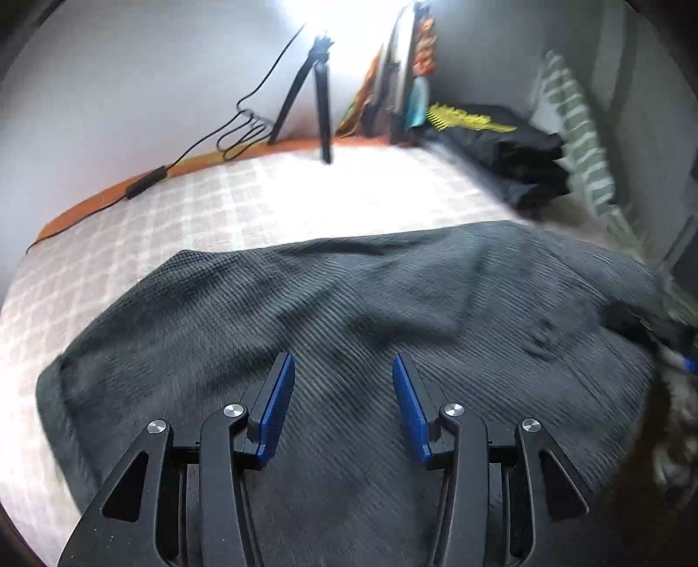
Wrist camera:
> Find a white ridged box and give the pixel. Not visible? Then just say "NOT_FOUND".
NOT_FOUND
